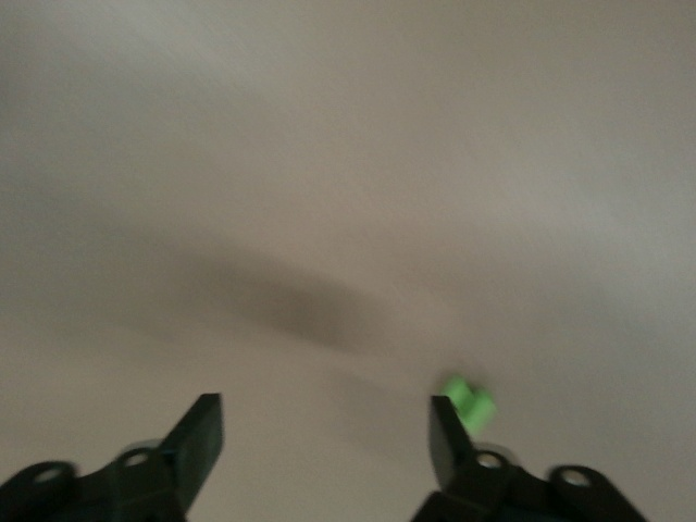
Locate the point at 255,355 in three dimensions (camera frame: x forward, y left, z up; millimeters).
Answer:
(222, 51, -47)

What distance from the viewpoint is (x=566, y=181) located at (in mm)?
195

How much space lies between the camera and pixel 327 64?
187 mm

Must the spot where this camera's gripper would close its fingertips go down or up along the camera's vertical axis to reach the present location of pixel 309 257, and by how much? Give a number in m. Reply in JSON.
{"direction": "up", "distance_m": 0.066}

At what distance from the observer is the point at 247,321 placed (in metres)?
0.217

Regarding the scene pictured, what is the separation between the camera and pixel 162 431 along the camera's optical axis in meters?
0.235

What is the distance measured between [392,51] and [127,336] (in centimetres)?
19.3

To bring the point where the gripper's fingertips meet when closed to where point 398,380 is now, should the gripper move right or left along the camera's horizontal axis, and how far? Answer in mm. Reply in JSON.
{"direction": "right", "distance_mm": 35}

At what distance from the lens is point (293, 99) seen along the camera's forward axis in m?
0.191

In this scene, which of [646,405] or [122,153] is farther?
[646,405]

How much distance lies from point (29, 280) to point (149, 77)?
122 millimetres

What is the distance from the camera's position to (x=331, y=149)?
7.70 inches

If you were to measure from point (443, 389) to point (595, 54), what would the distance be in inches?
6.79

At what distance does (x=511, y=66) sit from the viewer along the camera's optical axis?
0.184 m

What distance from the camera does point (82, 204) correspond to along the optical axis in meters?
0.206

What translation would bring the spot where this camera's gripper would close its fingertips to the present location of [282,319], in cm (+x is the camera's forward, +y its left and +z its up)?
(5.2, 2.5, 3.5)

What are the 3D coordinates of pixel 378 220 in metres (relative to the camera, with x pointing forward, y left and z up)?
(0.203, -0.013, 0.022)

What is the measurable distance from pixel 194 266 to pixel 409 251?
108 millimetres

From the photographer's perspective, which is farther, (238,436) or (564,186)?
(238,436)

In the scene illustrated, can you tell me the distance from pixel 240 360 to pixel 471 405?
4.83 inches

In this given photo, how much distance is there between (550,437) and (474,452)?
14.3 centimetres

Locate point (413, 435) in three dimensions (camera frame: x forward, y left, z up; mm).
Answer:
(230, -34, -93)

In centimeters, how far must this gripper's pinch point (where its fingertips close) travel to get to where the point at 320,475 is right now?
9.4

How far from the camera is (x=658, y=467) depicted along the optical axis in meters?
0.229

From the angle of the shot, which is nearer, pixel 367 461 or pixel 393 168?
pixel 393 168
